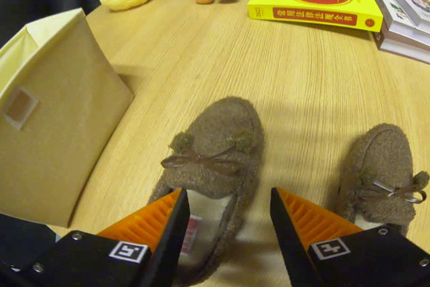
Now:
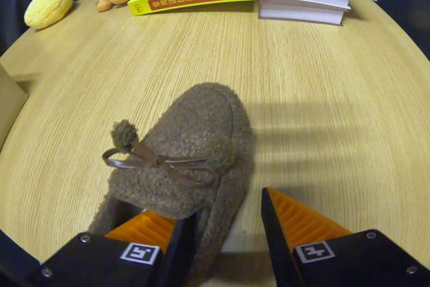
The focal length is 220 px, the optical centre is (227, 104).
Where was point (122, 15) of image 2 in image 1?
[232, 13]
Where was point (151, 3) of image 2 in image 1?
[275, 10]
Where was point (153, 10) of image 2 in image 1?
[276, 18]
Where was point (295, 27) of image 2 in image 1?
[407, 63]
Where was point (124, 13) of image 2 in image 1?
[234, 12]
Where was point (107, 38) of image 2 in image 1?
[229, 41]
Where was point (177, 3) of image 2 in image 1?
[304, 17]
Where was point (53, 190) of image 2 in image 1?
hidden
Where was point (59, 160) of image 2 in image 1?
hidden
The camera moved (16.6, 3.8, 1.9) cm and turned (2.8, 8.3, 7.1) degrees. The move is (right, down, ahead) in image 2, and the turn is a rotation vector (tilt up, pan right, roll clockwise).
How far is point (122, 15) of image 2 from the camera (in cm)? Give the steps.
Same point in image 1: (232, 13)
Lens distortion: too large to triangulate
Depth ≈ 42.7 cm
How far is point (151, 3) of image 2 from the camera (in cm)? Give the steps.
Same point in image 1: (275, 10)
Lens distortion: too large to triangulate
Depth ≈ 38.1 cm
